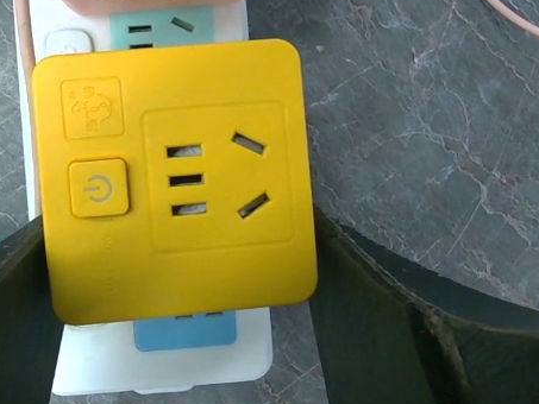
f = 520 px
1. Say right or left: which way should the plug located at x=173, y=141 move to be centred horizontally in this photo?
right
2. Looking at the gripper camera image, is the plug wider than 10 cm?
no
